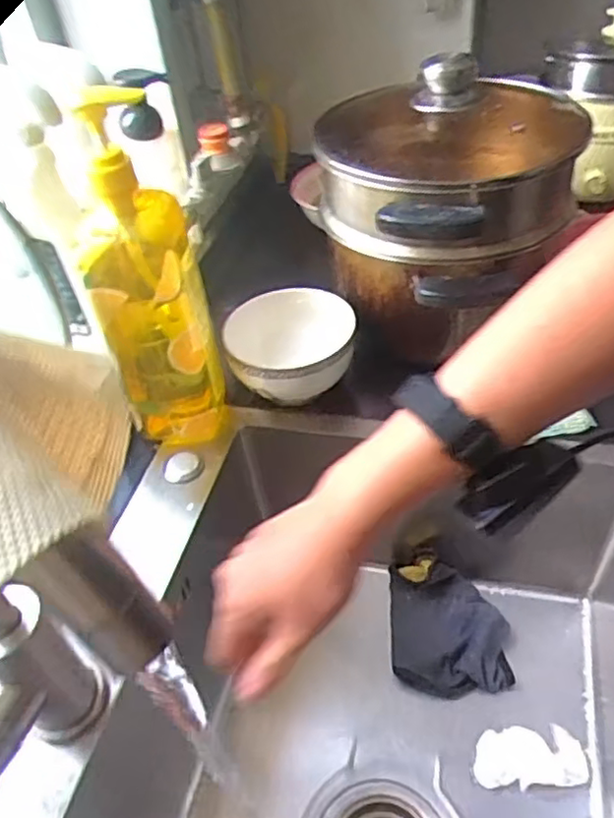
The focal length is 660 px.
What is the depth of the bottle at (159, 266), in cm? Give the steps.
Edges: (91, 85), (188, 447)
Actual size: about 30.7 cm
Apparent size = sqrt((188 - 91)^2 + (447 - 85)^2) = 375 px
Depth = focal length * actual size / apparent size = 660 * 30.7 / 375 = 54.0 cm
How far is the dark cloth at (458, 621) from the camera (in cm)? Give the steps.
Edges: (436, 558), (437, 698)
Actual size: about 13.6 cm
Apparent size = sqrt((437 - 436)^2 + (698 - 558)^2) = 140 px
Depth = focal length * actual size / apparent size = 660 * 13.6 / 140 = 64.1 cm
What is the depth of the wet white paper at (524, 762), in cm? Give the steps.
Edges: (472, 765), (588, 759)
Actual size: about 9.8 cm
Apparent size = sqrt((588 - 472)^2 + (765 - 759)^2) = 116 px
Depth = focal length * actual size / apparent size = 660 * 9.8 / 116 = 55.8 cm
